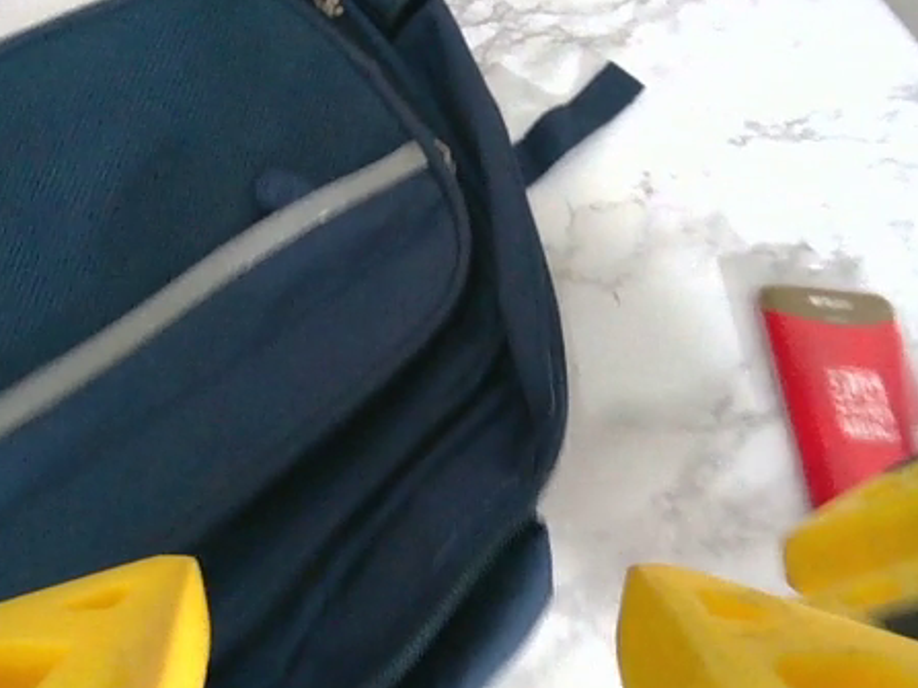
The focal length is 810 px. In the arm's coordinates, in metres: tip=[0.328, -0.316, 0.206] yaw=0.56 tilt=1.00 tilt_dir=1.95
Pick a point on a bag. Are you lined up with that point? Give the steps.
Bag: pixel (120, 276)
Where the gripper would land if it went straight down: (274, 682)
Offset right in the image ≈ -0.055 m
Offset up in the image ≈ 0.106 m
Image right, in the arm's axes = (cos(yaw), sin(yaw)) = (cos(0.56), sin(0.56)) = (0.847, 0.531)
Image up, in the arm's axes = (-sin(yaw), cos(yaw)) = (-0.531, 0.847)
Move = offset right · image right + offset up · image up = -0.055 · (0.847, 0.531) + 0.106 · (-0.531, 0.847) = (-0.103, 0.061) m
Goal = tip + move = (0.328, -0.316) + (-0.103, 0.061) = (0.225, -0.255) m
Length of the move = √((-0.103)² + 0.061²) = 0.120 m
Lined up (within 0.02 m)? 0.120 ≥ 0.02, so no
